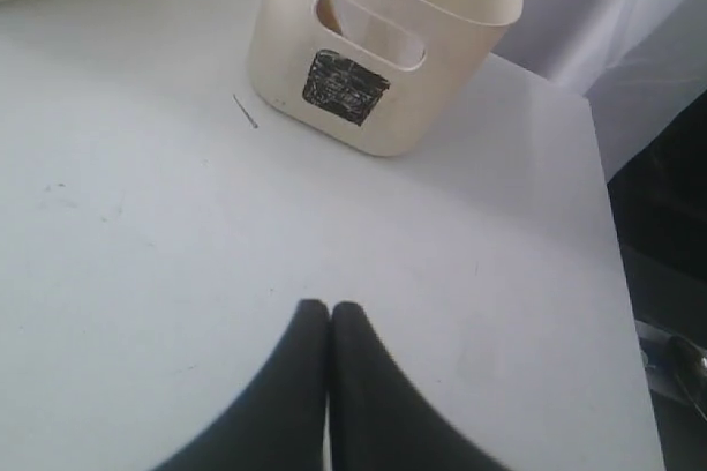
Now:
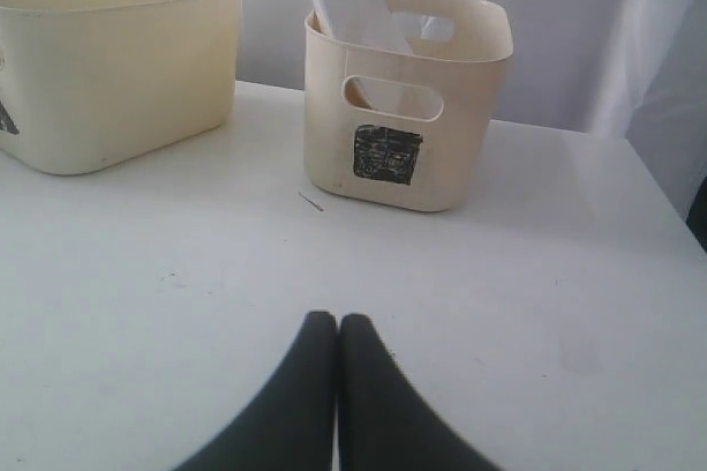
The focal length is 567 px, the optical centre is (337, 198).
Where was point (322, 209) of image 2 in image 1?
[256, 126]
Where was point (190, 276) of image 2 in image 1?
[83, 192]
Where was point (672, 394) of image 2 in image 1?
[551, 419]
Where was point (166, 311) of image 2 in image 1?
[45, 236]
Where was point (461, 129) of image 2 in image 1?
[435, 87]
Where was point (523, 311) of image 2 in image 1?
[438, 300]
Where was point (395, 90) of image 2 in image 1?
[374, 13]
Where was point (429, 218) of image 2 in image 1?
[371, 163]
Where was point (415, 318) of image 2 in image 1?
[329, 292]
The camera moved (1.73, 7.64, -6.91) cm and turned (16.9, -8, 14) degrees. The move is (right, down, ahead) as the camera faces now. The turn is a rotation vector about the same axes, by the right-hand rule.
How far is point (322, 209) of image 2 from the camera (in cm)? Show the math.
Same point in image 1: (256, 126)
Lens distortion: small
With the camera's turn undone = (256, 126) rotated by (-16.9, 8, -14) degrees = (341, 305)
Parallax in y = 305 - 209 = 96 px
Pixels from centre = 305 - 198 = 107 px
Depth = (focal length * move down - pixels from centre * move ahead) / parallax = (567 * 7.64 - 107 * (-6.91)) / 96 = (4331.88 - (-739.37)) / 96 = 5071.25 / 96 = 52.8 cm
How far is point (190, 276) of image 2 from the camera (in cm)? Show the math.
Same point in image 1: (83, 192)
Lens distortion: small
With the camera's turn undone = (83, 192) rotated by (-16.9, 8, -14) degrees = (188, 412)
Parallax in y = 412 - 276 = 136 px
Pixels from centre = 412 - 198 = 214 px
Depth = (focal length * move down - pixels from centre * move ahead) / parallax = (567 * 7.64 - 214 * (-6.91)) / 136 = (4331.88 - (-1478.74)) / 136 = 5810.62 / 136 = 42.7 cm
